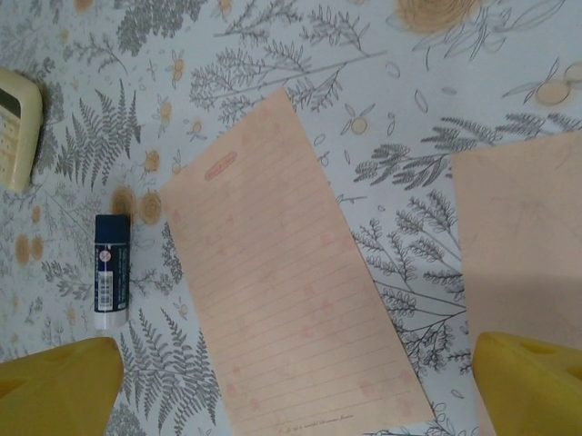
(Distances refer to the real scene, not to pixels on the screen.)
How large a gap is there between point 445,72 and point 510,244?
0.090 m

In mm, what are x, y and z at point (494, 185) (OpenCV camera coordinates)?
(93, -15, 164)

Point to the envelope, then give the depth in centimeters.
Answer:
[527,246], 15.6 centimeters

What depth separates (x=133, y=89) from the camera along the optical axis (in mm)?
317

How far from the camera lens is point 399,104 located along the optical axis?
0.619ft

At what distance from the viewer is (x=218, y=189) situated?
25.8 cm

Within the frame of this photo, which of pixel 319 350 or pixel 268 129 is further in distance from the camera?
pixel 268 129

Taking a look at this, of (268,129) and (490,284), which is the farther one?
(268,129)

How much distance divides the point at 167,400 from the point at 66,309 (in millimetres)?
173

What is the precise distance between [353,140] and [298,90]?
0.170ft

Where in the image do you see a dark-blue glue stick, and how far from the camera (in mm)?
(112,273), 297 mm

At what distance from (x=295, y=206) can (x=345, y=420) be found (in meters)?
0.128

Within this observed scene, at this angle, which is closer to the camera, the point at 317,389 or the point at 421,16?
the point at 421,16

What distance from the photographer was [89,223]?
13.81 inches

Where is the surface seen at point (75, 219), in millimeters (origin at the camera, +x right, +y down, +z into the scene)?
(-227, 2, 366)

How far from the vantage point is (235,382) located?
9.64 inches

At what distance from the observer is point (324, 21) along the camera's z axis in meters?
0.214

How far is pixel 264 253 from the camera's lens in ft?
0.769

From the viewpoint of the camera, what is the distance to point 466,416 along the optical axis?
16.8 centimetres
